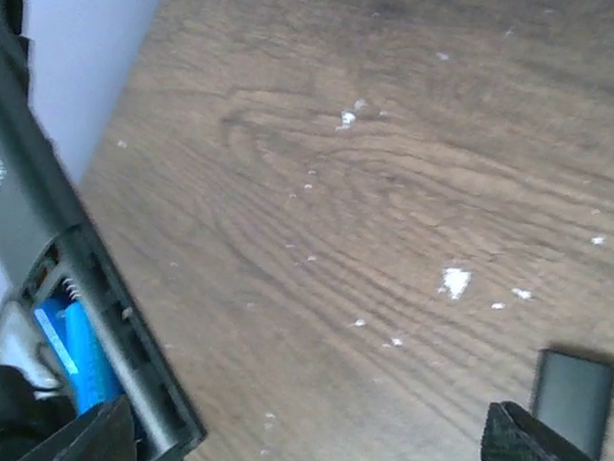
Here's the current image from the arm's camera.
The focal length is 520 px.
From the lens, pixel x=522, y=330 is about 12.2 in away.
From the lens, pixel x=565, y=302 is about 11.8 in away.
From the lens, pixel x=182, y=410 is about 4.7 in away.
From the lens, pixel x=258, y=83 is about 19.7 in away.
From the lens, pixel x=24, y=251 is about 5.5 in away.
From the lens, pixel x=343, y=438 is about 14.5 in away.
